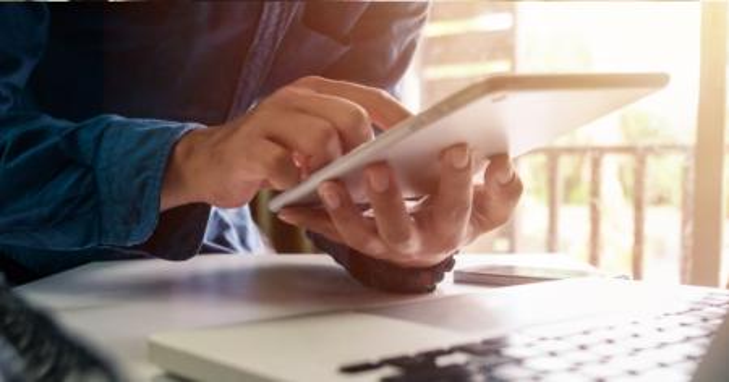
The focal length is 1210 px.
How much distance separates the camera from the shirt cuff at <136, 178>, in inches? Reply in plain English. Its depth is about 29.7 inches.
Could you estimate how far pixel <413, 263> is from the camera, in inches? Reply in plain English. 30.4 inches or so.
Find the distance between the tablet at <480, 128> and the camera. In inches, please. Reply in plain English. Somewhere near 25.4 inches.
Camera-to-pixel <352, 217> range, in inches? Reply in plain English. Pixel <352, 217> sits about 29.3 inches away.
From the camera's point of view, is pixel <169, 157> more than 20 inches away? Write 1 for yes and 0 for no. 1
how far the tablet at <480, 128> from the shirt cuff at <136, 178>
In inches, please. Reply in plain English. Close to 9.2 inches.
